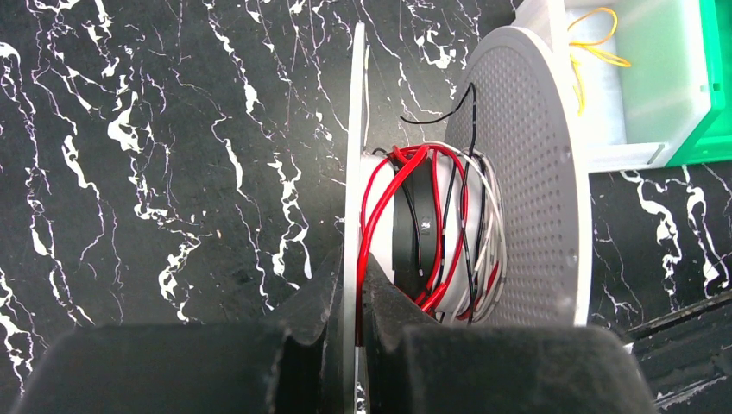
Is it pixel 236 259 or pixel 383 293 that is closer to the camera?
pixel 383 293

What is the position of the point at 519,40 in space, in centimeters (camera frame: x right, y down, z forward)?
(6.0, -6.4, 14.0)

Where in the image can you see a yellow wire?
(591, 49)

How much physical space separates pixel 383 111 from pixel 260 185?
5.47 inches

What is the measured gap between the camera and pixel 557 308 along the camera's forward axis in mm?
108

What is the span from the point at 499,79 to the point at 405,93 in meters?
0.216

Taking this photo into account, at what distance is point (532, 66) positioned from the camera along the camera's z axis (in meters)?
0.129

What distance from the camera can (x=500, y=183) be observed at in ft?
0.503

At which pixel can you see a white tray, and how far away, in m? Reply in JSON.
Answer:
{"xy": [640, 78], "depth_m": 0.344}

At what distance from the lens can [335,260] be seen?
127 mm

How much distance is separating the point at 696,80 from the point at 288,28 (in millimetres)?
352

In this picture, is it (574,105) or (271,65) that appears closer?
(574,105)

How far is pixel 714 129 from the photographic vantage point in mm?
321

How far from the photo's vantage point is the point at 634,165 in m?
0.338

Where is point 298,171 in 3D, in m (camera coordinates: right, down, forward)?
(-0.058, -0.038, 0.359)

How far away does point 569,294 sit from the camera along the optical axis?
10.3 centimetres

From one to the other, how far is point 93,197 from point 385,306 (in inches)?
14.60

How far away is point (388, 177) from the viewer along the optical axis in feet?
0.540
